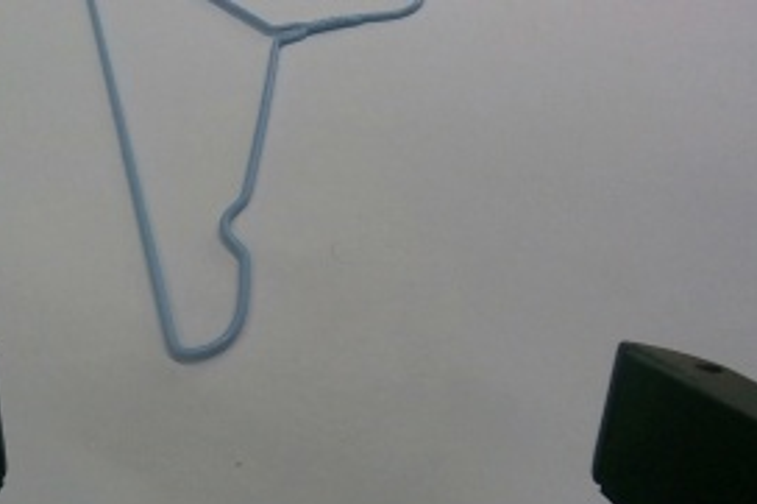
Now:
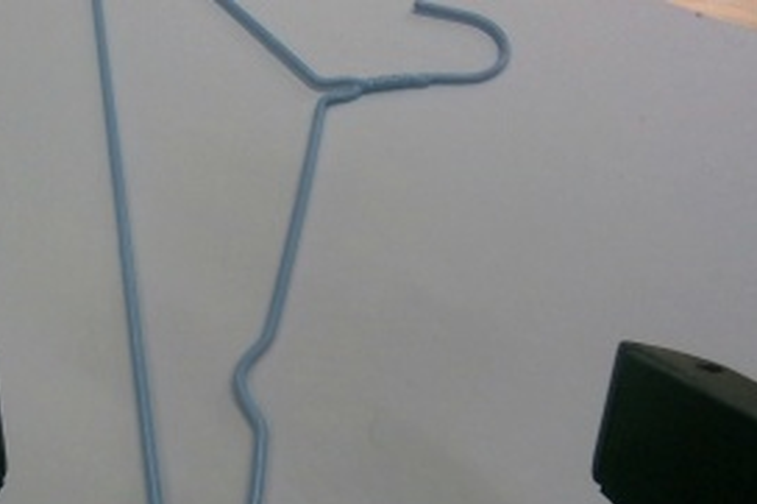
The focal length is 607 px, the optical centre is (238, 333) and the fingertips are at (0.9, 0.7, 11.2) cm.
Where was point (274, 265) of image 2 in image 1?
[246, 152]
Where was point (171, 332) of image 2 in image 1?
[168, 203]
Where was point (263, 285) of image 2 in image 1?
[239, 165]
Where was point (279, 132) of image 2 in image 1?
[243, 71]
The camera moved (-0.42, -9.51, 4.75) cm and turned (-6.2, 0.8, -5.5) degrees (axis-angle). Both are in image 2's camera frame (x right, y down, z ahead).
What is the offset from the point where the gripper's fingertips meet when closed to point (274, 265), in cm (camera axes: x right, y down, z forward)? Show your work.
Same point in image 1: (246, 152)
Lens distortion: small
Without the rotation = (246, 152) rotated by (6.2, -0.8, 5.5) degrees = (259, 79)
Disparity in y = 79 − 265 = -186 px
Pixels from centre = 79 − 333 = -254 px
Depth = (focal length × move down − pixels from centre × move ahead) ÷ disparity = (607 × (-9.51) − (-254) × 4.75) ÷ (-186) = (-5772.57 − (-1206.5)) ÷ (-186) = -4566.07 ÷ (-186) = 24.5 cm
Right of the camera = (x − centre x) × depth ÷ focal length = (274 − 238) × 24.5 ÷ 607 = 1.5 cm
Down from the camera = (y − centre y) × depth ÷ focal length = (265 − 333) × 24.5 ÷ 607 = -2.7 cm
Offset = (right, down, depth) − fingertips = (1.5, -2.7, 24.5) − (0.9, 0.7, 11.2) = (0.6, -3.4, 13.3) cm
Between the fingers? no
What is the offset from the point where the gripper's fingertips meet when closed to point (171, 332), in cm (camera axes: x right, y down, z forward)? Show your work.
Same point in image 1: (168, 203)
Lens distortion: small
Without the rotation = (168, 203) rotated by (6.2, -0.8, 5.5) degrees = (174, 125)
Disparity in y = 125 − 332 = -207 px
Pixels from centre = 125 − 333 = -208 px
Depth = (focal length × move down − pixels from centre × move ahead) ÷ disparity = (607 × (-9.51) − (-208) × 4.75) ÷ (-207) = (-5772.57 − (-988)) ÷ (-207) = -4784.57 ÷ (-207) = 23.1 cm
Right of the camera = (x − centre x) × depth ÷ focal length = (171 − 238) × 23.1 ÷ 607 = -2.5 cm
Down from the camera = (y − centre y) × depth ÷ focal length = (332 − 333) × 23.1 ÷ 607 = 0.0 cm
Offset = (right, down, depth) − fingertips = (-2.5, 0.0, 23.1) − (0.9, 0.7, 11.2) = (-3.4, -0.7, 11.9) cm
Between the fingers? no
